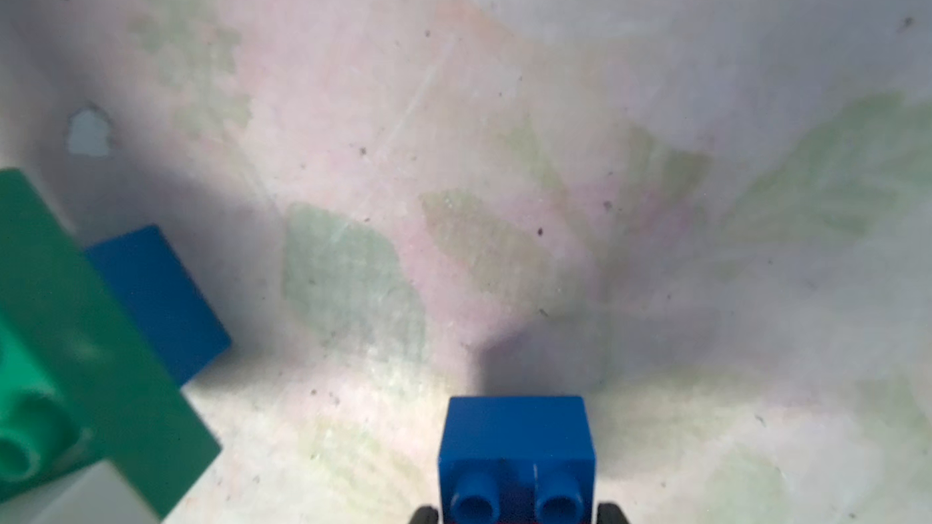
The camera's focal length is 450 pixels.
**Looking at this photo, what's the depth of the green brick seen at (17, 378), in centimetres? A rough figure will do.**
7 cm

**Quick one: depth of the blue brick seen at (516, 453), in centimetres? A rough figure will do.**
9 cm

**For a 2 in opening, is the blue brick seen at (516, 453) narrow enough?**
yes

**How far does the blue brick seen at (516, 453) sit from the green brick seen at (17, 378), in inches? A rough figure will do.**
3 in

